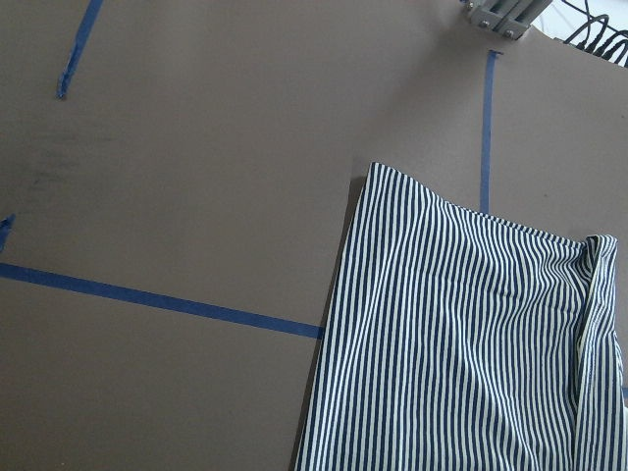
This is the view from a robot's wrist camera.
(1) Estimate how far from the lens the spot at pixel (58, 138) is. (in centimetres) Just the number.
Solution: 36.4
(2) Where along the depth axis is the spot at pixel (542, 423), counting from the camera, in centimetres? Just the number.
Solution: 39.9
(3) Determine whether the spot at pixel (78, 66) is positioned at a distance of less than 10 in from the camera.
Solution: No
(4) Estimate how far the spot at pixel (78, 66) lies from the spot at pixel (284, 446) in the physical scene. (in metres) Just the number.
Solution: 0.353
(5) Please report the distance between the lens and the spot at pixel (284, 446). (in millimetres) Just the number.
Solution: 343
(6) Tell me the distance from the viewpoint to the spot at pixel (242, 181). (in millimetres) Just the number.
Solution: 395
